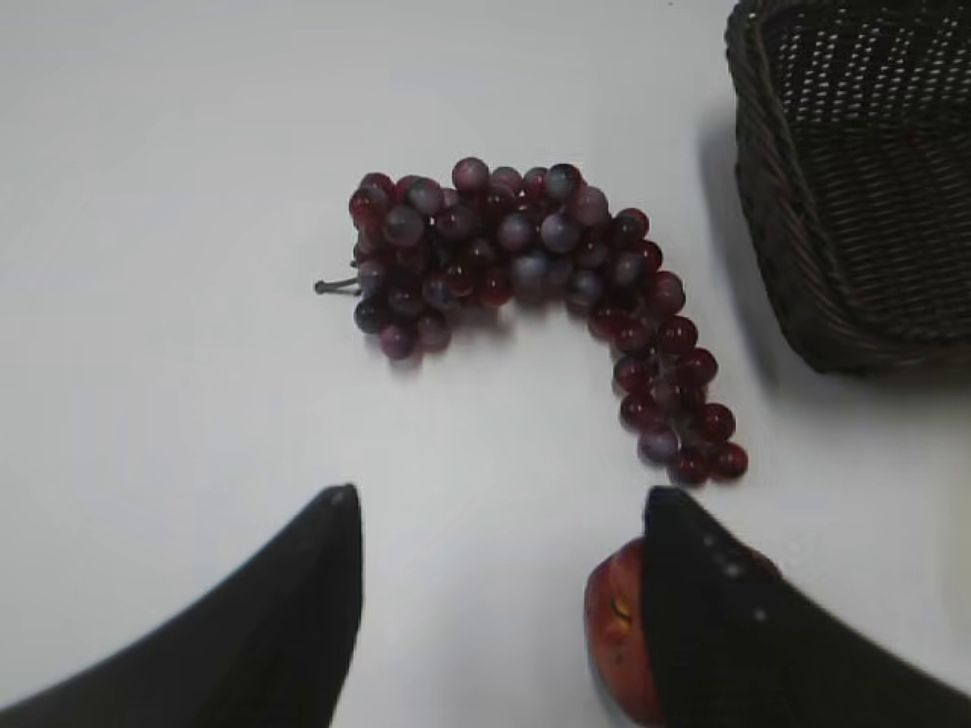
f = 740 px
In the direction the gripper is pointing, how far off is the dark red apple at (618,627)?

Roughly 5.6 in.

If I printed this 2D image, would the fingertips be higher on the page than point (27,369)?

No.

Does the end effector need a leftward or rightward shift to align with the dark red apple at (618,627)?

Right.

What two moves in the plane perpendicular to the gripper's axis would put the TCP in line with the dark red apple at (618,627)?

Right by 1.9 in and down by 5.5 in.

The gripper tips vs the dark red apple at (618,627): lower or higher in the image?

Higher.

